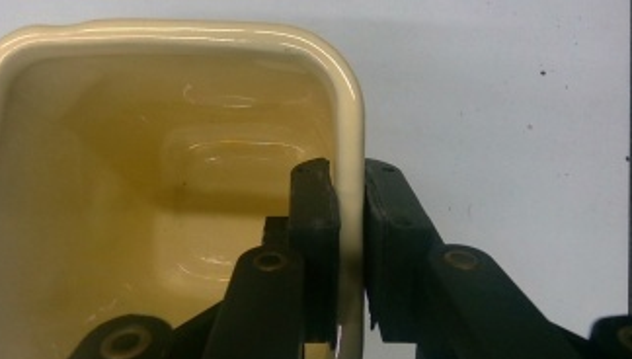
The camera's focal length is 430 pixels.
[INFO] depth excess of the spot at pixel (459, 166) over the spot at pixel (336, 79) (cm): 10.5
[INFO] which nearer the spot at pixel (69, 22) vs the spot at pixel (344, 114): spot at pixel (344, 114)
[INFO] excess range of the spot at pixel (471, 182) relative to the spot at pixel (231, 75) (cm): 8.3
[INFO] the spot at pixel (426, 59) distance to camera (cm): 19.8
